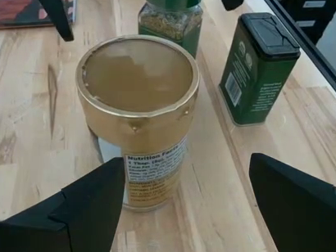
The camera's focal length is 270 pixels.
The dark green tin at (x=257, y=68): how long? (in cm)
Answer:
9.5 cm
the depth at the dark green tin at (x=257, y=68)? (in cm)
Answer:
20.0 cm
